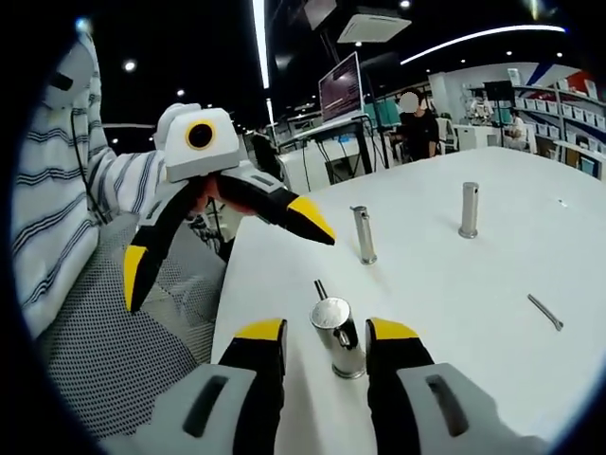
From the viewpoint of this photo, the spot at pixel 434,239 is 8.4 inches away.
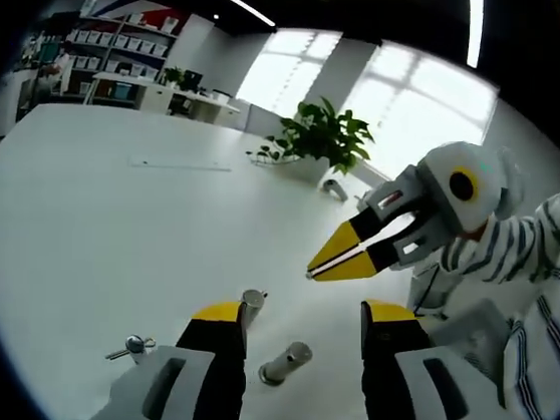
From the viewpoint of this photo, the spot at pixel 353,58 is 89.4 inches away.
